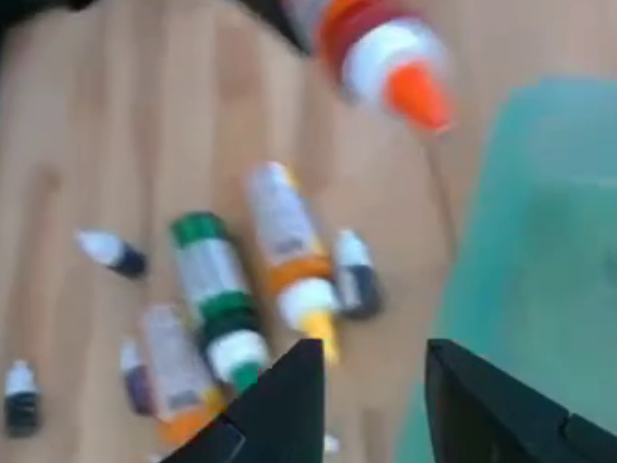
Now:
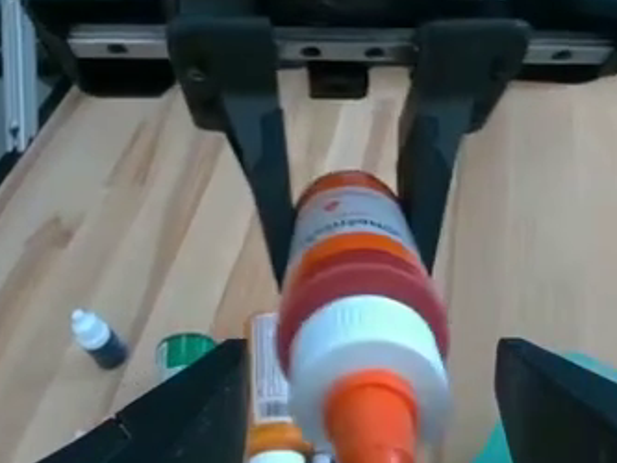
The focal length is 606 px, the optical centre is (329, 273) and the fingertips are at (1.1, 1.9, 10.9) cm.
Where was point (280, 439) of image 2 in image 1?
[301, 272]
